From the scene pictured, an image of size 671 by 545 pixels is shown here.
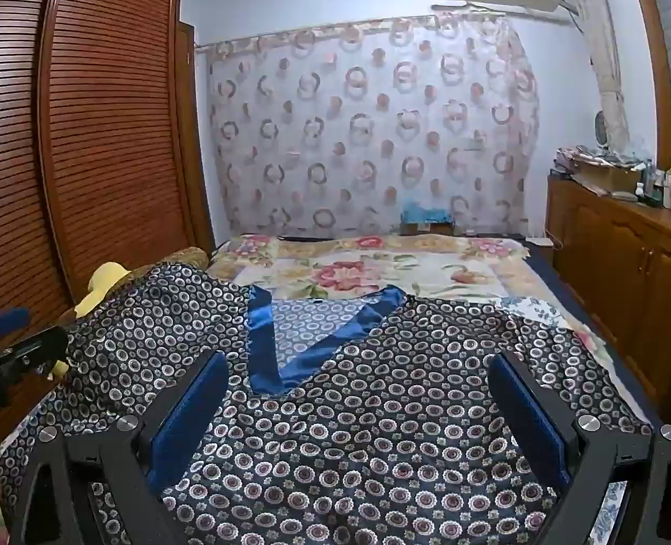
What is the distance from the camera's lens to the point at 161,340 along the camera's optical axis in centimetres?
39.0

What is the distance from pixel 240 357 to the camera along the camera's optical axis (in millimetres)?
385

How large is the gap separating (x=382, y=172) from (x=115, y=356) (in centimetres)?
201.9

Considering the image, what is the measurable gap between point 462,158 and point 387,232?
28.28 inches

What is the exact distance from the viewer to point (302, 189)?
2.249 metres

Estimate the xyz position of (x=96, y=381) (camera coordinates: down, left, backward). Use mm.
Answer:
(130, 287, -303)

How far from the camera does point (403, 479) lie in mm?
215

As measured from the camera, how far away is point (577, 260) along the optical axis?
5.130ft

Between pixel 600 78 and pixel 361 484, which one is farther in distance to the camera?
pixel 600 78

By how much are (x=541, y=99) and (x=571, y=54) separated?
0.478 m

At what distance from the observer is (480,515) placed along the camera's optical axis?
17.1 centimetres

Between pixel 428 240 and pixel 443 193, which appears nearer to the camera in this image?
pixel 428 240

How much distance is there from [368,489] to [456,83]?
222.1 centimetres

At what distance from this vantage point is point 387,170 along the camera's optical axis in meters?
2.096

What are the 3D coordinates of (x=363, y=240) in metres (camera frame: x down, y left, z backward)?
(-0.151, -0.136, -1.576)

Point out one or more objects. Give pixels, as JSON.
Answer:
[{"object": "wooden sideboard", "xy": [644, 261]}, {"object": "blue neck band", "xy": [265, 341]}]

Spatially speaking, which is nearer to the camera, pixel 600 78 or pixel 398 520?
pixel 398 520

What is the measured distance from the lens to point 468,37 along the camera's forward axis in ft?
5.343
